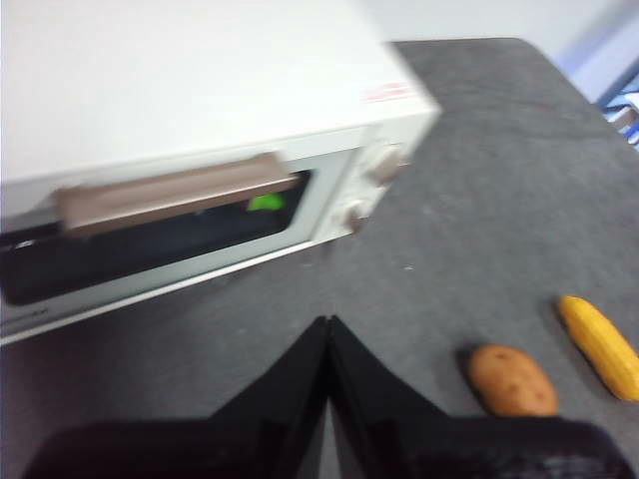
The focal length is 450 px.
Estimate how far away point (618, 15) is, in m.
1.136
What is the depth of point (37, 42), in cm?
27.7
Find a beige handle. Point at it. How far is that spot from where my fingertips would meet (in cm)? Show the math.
Where the fingertips would meet: pixel (330, 348), depth ≈ 12.3 cm
Beige handle: pixel (90, 210), depth ≈ 24.1 cm
Forward = object depth − fingertip depth = 24.1 − 12.3 = 11.8 cm
Right of the fingertips ≈ -12.6 cm
Down from the fingertips ≈ -4.6 cm
Distance = √(forward² + right² + down²) = √(11.8² + (-12.6)² + (-4.6)²) = 17.9 cm
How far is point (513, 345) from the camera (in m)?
0.522
